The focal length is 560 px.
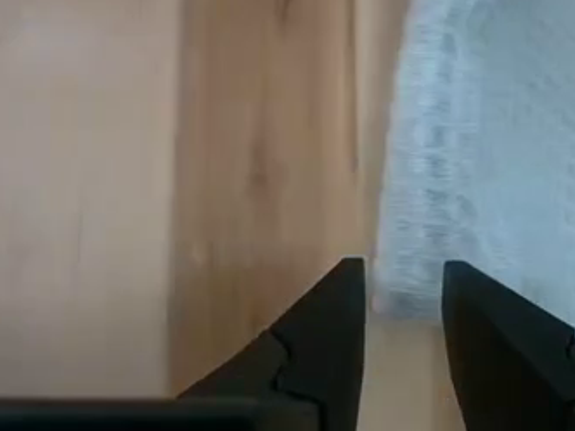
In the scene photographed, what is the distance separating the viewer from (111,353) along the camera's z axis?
0.097m

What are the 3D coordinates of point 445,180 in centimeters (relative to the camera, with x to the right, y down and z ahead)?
(3.8, -0.8, 13.0)

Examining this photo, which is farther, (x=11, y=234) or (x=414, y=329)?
(x=414, y=329)

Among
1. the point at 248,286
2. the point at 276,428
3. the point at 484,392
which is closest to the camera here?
the point at 276,428

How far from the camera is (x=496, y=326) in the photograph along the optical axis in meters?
0.074

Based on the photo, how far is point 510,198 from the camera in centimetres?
14.6

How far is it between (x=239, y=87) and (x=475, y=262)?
71 mm

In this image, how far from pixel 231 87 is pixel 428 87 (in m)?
0.049

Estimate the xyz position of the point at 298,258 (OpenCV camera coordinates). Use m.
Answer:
(0.003, 0.009, 0.116)

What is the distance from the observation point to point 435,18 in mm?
135

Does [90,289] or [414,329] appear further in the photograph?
[414,329]

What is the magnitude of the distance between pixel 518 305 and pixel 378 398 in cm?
5.4

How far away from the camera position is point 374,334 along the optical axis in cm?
12.4

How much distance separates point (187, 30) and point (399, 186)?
0.056 meters

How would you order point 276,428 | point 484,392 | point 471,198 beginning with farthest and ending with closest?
point 471,198, point 484,392, point 276,428

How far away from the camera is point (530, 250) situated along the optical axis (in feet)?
0.493

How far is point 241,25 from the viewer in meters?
0.113

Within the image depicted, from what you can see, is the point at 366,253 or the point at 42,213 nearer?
the point at 42,213

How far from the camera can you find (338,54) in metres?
0.125

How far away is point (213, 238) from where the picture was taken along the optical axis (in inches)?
4.21

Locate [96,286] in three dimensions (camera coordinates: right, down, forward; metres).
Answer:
(-0.031, 0.011, 0.096)

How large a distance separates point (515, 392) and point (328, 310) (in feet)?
0.091

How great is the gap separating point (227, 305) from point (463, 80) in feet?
0.264
